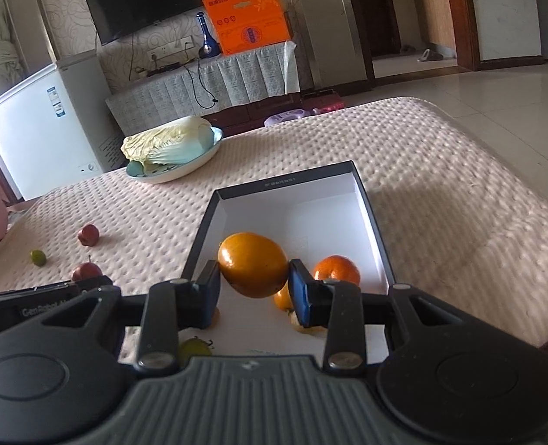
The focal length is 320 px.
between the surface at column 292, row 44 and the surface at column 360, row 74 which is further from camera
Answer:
surface at column 360, row 74
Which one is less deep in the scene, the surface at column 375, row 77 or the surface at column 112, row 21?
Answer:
surface at column 112, row 21
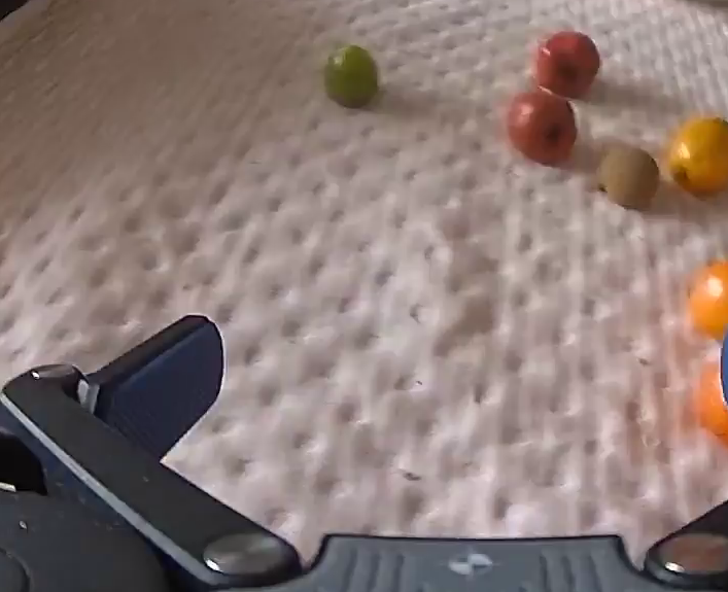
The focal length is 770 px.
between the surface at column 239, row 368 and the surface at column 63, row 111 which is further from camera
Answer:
surface at column 63, row 111
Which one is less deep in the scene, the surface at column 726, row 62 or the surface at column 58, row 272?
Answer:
surface at column 58, row 272
